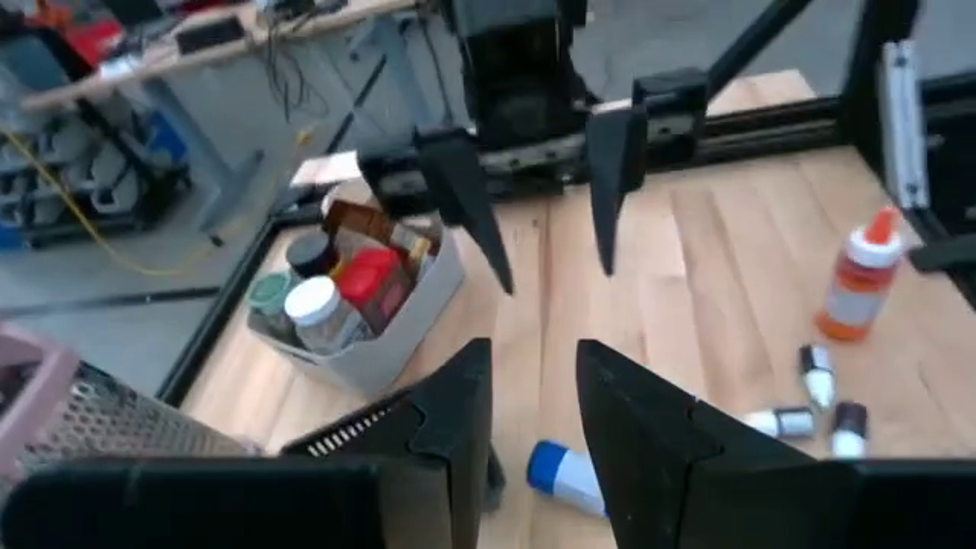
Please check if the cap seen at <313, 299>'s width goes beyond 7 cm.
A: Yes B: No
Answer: B
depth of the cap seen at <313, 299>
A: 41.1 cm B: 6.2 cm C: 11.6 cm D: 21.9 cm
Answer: A
